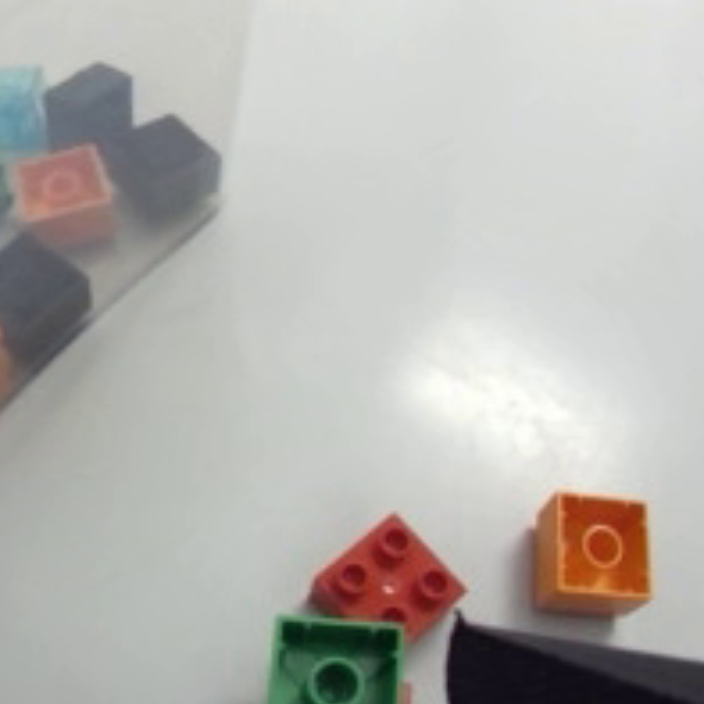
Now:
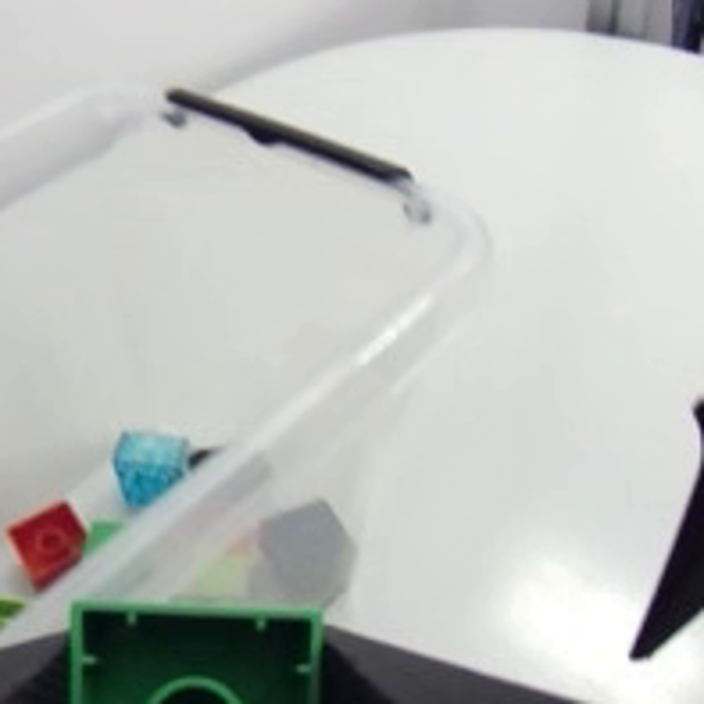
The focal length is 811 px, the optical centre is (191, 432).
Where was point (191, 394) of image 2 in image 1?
[44, 24]
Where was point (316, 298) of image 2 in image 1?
out of view
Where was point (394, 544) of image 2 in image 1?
[280, 174]
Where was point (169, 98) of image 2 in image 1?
out of view
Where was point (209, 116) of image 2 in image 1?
out of view
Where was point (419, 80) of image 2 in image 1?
out of view
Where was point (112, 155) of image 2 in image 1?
out of view
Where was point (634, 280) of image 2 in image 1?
out of view
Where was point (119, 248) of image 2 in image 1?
out of view
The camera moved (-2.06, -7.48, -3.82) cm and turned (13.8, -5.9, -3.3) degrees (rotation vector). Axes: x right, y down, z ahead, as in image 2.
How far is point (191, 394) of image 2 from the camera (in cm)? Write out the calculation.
Match in image 1: (44, 24)
Lens distortion: too large to triangulate
Depth ~ 39.2 cm
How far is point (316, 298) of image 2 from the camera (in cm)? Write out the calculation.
Match in image 1: out of view, so can't triangulate
Depth ~ 29.3 cm
